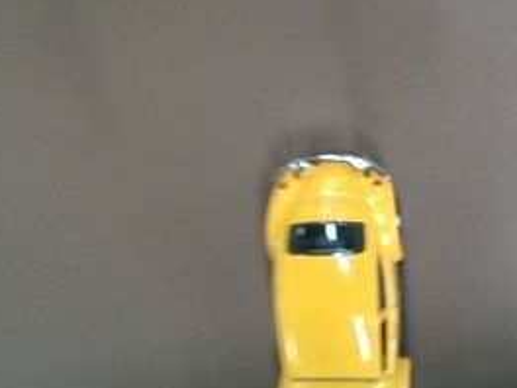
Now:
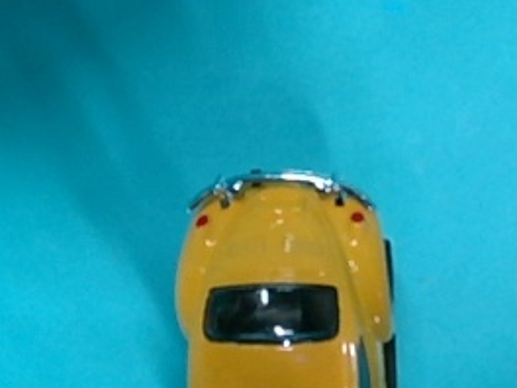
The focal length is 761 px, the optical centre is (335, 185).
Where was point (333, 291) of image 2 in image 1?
moved
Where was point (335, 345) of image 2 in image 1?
moved
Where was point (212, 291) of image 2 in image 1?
moved
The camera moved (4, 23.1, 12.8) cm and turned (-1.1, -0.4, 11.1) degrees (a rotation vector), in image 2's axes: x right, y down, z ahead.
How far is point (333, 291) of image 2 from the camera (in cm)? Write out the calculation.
Same point in image 1: it moved, so can't triangulate
Estimated depth ≈ 14.7 cm
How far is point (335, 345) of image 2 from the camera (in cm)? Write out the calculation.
Same point in image 1: it moved, so can't triangulate
Estimated depth ≈ 14.5 cm
